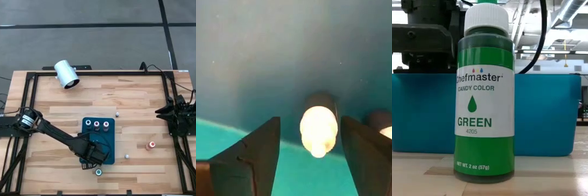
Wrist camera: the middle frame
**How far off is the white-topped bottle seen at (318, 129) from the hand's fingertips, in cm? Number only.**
2.5

